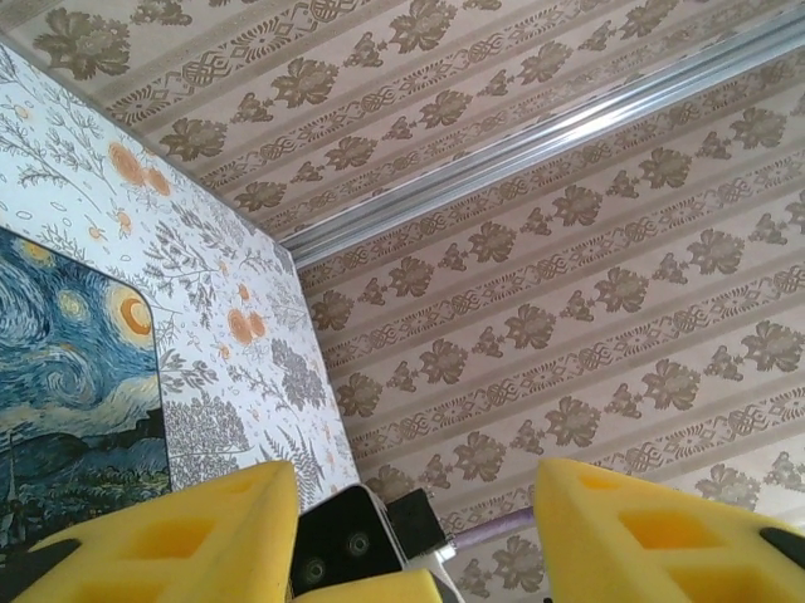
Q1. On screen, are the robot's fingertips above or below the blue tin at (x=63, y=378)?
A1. below

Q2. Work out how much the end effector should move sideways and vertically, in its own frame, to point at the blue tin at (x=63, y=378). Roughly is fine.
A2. left 0.14 meters, then down 0.04 meters

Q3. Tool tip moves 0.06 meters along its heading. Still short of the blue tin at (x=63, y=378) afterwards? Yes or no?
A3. yes

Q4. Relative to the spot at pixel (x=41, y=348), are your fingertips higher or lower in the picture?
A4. lower

